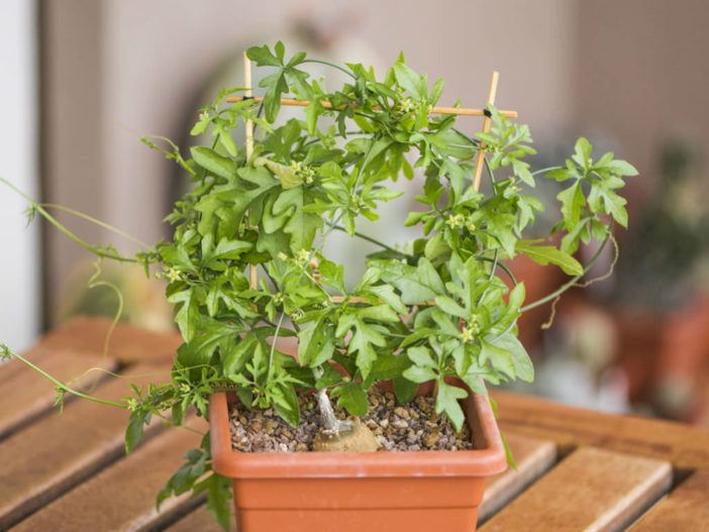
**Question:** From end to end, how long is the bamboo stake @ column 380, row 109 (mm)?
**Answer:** 162 millimeters

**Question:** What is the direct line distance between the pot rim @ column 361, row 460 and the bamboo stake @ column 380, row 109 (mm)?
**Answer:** 194 millimeters

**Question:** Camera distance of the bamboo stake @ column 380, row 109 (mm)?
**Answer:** 807 millimeters

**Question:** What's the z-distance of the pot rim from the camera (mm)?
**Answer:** 758 millimeters

